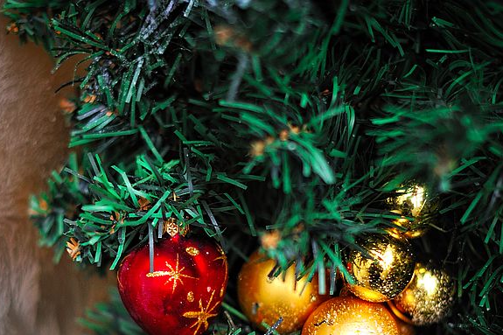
| the point at (x=286, y=93) observed depth | 33 centimeters |
| the red teardrop ornament located at (x=174, y=289) camera range | 37 centimeters |
| the point at (x=6, y=307) observed depth | 45 centimeters |
